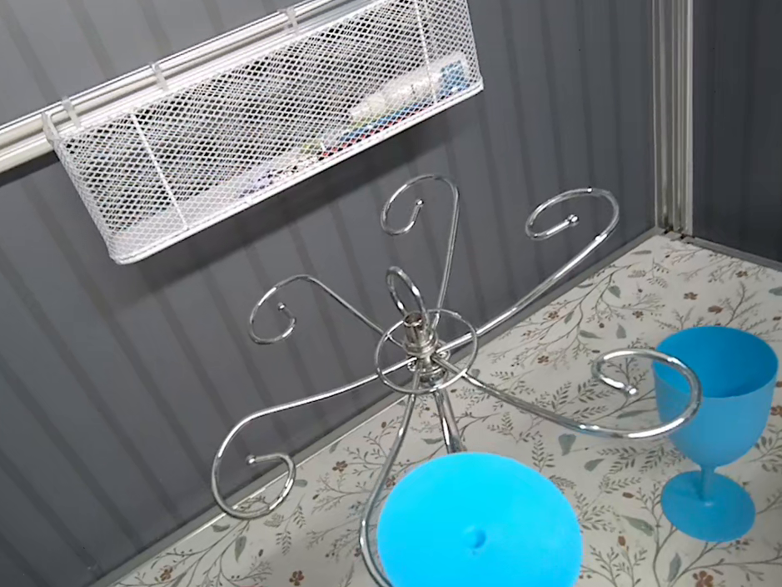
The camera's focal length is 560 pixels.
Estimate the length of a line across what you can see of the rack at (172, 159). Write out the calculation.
True size ≈ 38.7 cm
Edges: (78, 190), (470, 26)
Size in the image = √((470 - 78)² + (190 - 26)²) = 425 px
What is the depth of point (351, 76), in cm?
51.9
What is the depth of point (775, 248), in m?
0.811
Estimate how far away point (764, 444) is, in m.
0.553
